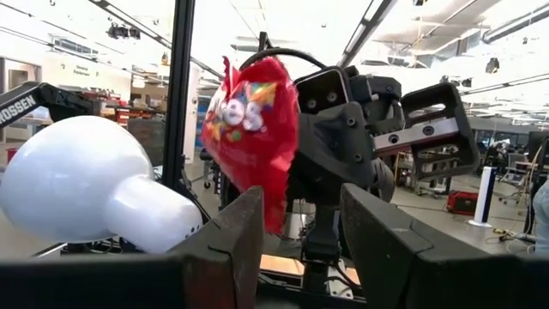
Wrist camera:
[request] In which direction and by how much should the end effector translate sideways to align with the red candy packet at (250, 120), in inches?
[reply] left 0.8 in
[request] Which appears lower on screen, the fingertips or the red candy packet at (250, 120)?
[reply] the fingertips
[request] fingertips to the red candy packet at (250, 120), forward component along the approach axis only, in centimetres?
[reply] 1.1 cm
